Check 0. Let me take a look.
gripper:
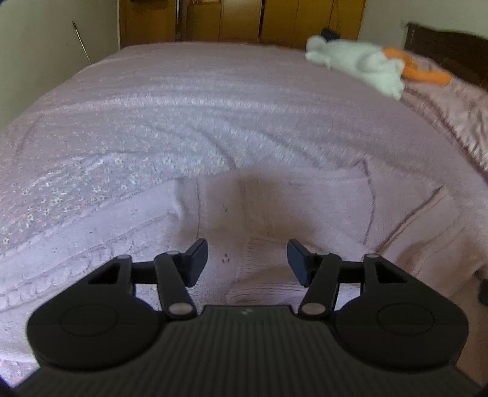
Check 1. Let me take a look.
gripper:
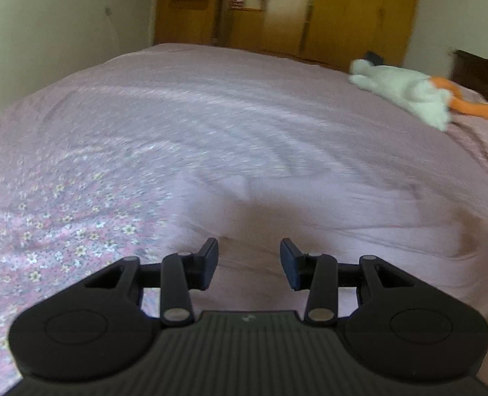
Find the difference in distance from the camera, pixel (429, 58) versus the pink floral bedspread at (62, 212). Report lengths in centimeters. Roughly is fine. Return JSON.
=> {"value_cm": 149}
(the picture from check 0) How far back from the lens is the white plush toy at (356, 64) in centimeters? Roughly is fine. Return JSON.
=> {"value_cm": 78}
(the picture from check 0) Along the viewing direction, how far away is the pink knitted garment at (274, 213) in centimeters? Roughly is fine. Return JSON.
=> {"value_cm": 23}
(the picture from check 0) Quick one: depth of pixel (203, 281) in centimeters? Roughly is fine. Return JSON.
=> {"value_cm": 17}
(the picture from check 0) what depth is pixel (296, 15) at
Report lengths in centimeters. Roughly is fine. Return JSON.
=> {"value_cm": 197}
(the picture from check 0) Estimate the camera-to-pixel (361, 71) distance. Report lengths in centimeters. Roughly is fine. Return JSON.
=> {"value_cm": 77}
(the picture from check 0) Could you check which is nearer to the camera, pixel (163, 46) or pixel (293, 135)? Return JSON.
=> {"value": "pixel (293, 135)"}
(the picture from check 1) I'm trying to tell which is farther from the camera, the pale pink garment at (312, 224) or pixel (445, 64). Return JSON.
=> {"value": "pixel (445, 64)"}
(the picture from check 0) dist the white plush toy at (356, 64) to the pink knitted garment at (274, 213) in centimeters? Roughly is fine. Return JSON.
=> {"value_cm": 90}
